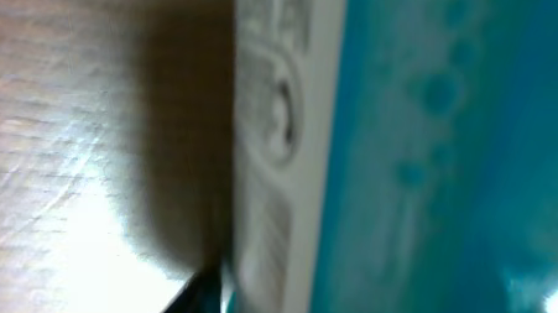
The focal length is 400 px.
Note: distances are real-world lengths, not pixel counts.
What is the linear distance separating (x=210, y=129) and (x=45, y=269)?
5.0 cm

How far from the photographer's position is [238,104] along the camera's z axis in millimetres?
83

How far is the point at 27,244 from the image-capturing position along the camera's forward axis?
91 millimetres

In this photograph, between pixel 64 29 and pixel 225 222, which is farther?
pixel 225 222

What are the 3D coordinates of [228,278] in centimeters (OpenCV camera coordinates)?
(-1.2, 2.9, 9.7)

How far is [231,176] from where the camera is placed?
0.091 m

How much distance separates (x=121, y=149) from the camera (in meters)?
0.085

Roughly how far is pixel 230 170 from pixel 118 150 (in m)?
0.024

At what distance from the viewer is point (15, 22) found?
0.240 ft

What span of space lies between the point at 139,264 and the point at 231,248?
0.85 inches

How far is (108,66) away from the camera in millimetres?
78

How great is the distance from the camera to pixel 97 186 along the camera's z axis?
8.8cm

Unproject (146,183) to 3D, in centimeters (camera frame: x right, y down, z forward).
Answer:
(-2.8, 0.6, 8.9)

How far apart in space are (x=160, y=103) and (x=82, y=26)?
0.064 ft

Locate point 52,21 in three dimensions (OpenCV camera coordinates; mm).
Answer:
(-41, -25, 74)

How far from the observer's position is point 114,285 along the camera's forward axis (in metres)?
0.088

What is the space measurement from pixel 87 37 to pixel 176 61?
0.054ft

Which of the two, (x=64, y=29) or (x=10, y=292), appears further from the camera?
(x=10, y=292)

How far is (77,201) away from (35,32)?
0.035 meters

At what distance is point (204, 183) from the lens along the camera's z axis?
0.090m
